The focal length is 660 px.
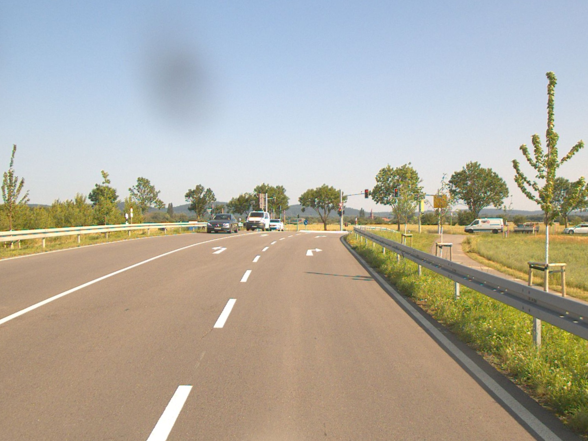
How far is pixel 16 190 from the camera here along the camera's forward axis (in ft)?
104

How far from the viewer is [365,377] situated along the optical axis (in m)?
6.33

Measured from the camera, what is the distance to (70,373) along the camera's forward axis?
6324mm

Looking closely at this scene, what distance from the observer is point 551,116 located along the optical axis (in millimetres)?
14639

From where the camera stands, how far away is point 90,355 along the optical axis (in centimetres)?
705

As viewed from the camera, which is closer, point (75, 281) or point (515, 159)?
point (75, 281)

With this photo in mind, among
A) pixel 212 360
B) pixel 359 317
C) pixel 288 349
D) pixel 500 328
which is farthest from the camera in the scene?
pixel 359 317

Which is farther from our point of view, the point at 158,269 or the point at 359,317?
the point at 158,269

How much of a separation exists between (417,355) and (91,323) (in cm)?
451

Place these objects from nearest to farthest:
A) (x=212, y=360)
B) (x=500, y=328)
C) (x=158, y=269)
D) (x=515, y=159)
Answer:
1. (x=212, y=360)
2. (x=500, y=328)
3. (x=515, y=159)
4. (x=158, y=269)

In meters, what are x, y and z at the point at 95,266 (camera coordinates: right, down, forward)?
(-5.44, 1.20, 18.08)

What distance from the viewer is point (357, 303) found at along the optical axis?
11.6 metres

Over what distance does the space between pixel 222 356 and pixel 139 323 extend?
2249 mm

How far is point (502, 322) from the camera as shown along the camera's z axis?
338 inches

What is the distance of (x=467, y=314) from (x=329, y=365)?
9.88 ft

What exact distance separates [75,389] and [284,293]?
729 centimetres

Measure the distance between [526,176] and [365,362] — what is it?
9.41m

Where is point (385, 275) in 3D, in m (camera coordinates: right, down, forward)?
(2.38, 1.35, 17.07)

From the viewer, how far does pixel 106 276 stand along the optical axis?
50.9ft

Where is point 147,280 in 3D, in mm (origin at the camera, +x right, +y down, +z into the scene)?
(-3288, 1289, 14790)

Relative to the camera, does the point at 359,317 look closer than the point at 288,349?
No

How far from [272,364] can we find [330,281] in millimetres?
8573

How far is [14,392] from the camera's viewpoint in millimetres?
5640
